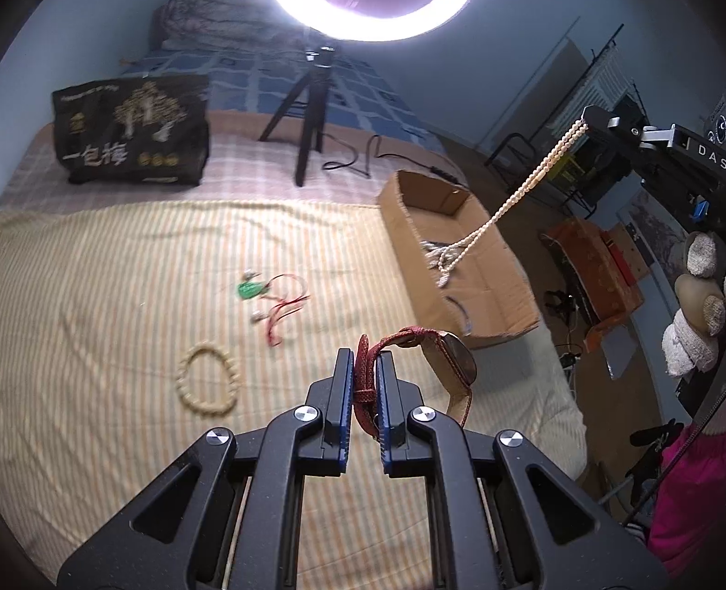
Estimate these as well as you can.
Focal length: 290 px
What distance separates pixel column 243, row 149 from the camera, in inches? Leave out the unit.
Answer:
14.8
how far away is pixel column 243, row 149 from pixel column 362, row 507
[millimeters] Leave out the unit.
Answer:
486
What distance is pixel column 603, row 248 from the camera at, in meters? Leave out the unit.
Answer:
1.306
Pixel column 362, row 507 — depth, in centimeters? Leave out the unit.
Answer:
20.2
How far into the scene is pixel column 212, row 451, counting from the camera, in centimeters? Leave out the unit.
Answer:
6.0
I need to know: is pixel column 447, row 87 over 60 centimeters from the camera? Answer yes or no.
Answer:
yes
